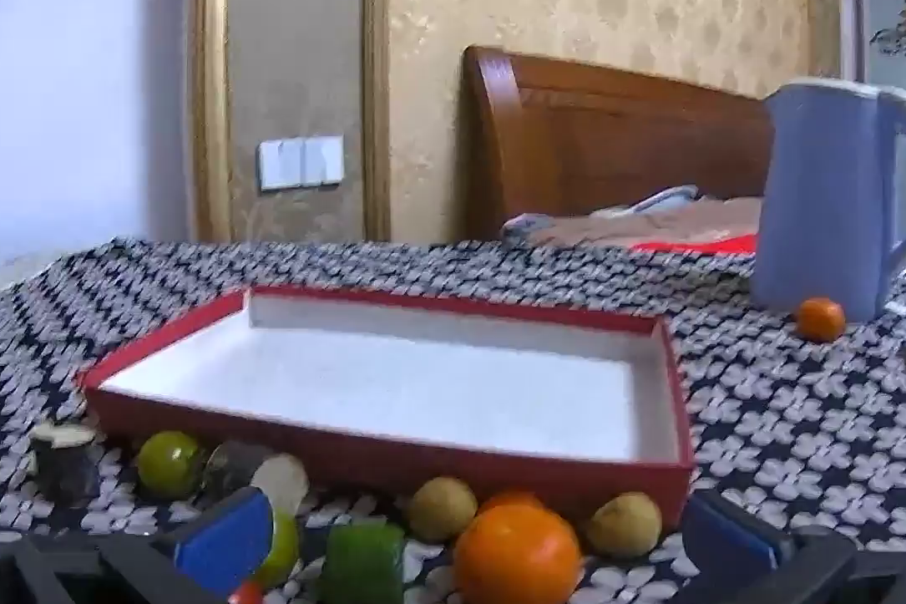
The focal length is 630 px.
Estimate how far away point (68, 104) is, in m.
0.920
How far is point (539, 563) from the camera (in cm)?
19.3
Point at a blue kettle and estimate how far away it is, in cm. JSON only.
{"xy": [827, 240], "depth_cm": 52.2}
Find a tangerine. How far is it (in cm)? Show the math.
Pixel: (516, 560)
Endpoints: (463, 532), (571, 594)
Apparent size = √((571 - 463)² + (594 - 532)²) = 125 px
Physical size ≈ 4.2 cm
Distance from the camera = focal length · physical size / apparent size = 630 · 4.2 / 125 = 21.2 cm
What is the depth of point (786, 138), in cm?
54.5
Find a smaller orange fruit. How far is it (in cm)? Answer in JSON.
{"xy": [822, 322], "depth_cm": 46.8}
